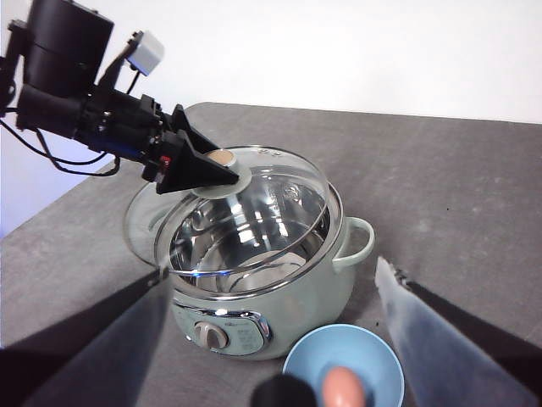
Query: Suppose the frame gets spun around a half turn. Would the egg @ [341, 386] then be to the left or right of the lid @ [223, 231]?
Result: Left.
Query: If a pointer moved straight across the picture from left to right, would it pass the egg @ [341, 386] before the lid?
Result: No.
